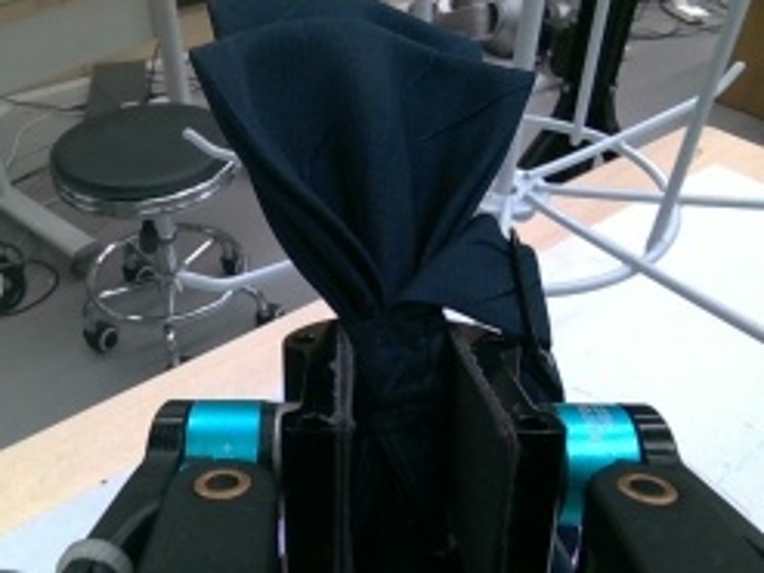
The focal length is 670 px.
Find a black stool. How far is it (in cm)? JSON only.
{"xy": [131, 171], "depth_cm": 106.0}
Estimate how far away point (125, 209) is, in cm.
105.1
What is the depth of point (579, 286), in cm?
48.1
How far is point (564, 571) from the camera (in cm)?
7.9
